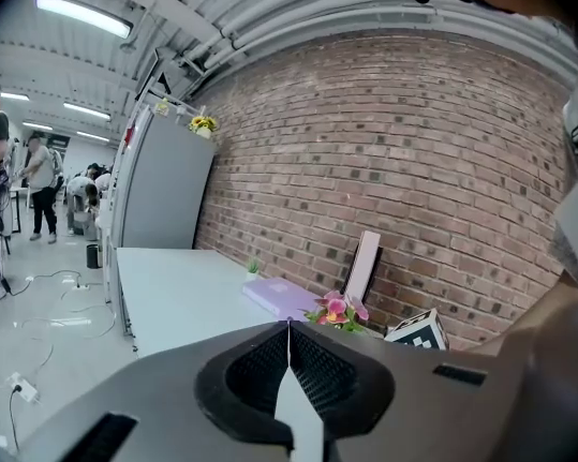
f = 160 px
<question>Along the camera's depth axis, how much farther is the point at column 219, row 137 than the point at column 218, row 308 (centimetres)?</question>
<answer>77.1 cm</answer>
<question>Work out how far the point at column 218, row 308 is from the point at column 219, row 137. I need it in centimetres.</question>
<answer>135.3 cm</answer>
<question>Work out how far the point at column 191, row 172 is from the camera's viewpoint. I need it in centimetres.</question>
<answer>98.6 cm</answer>
<question>Find the distance between the point at column 166, row 316 and the point at column 300, row 237. I need it in centimetres.</question>
<answer>59.9 cm</answer>
<question>What's the range from the camera to the point at column 300, row 237 (centimetres)?</question>
<answer>75.5 cm</answer>
<question>So how far away from us is the point at column 191, row 184 in this picture (centimetres)?</question>
<answer>101.0 cm</answer>
